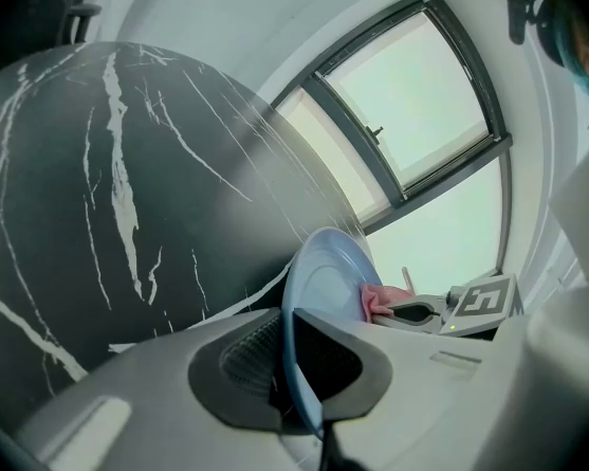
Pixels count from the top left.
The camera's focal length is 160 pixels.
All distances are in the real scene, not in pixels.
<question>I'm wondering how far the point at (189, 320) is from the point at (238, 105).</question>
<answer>About 37.8cm apart.</answer>
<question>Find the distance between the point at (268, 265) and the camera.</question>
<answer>It's about 14.1cm away.</answer>
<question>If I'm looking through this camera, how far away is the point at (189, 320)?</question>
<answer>7.5cm from the camera.</answer>
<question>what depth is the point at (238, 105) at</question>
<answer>Depth: 26.5cm.</answer>
